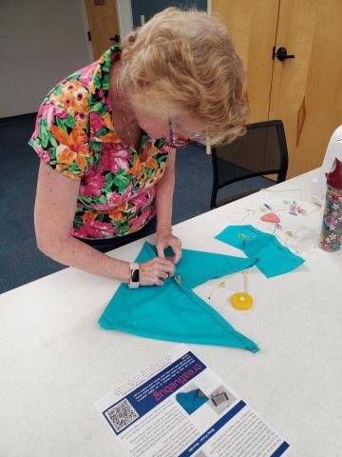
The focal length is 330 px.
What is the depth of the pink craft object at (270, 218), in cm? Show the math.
Edge pixels: (260, 217), (280, 220)
Actual size ~ 7.7 cm
Size in the image = sqrt((280 - 260)**2 + (220 - 217)**2) = 20 px
Distance from the camera = focal length * actual size / size in the image = 330 * 7.7 / 20 = 127.0 cm
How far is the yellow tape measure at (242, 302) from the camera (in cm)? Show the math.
Edge pixels: (229, 300), (253, 300)
Actual size ~ 6.5 cm
Size in the image = 253 - 229 = 24 px
Distance from the camera = focal length * actual size / size in the image = 330 * 6.5 / 24 = 89.4 cm
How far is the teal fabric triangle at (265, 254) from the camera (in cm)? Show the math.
Edge pixels: (229, 225), (289, 272)
Actual size ~ 25.8 cm
Size in the image = sqrt((289 - 229)**2 + (272 - 225)**2) = 76 px
Distance from the camera = focal length * actual size / size in the image = 330 * 25.8 / 76 = 112.0 cm
